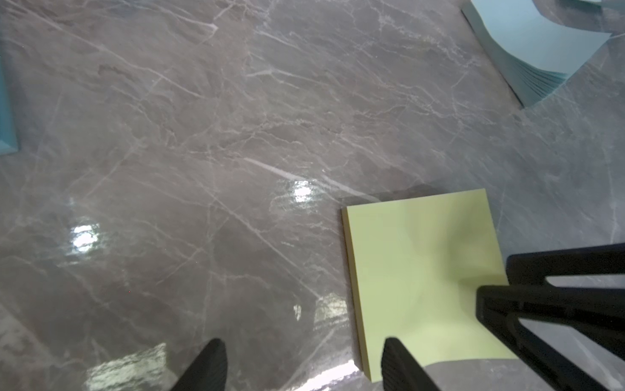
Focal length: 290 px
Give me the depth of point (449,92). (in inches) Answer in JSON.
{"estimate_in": 7.1}

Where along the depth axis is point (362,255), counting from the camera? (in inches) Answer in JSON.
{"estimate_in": 5.6}

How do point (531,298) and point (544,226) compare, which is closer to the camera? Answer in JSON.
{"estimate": "point (531,298)"}

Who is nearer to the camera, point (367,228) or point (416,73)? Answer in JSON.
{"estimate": "point (367,228)"}

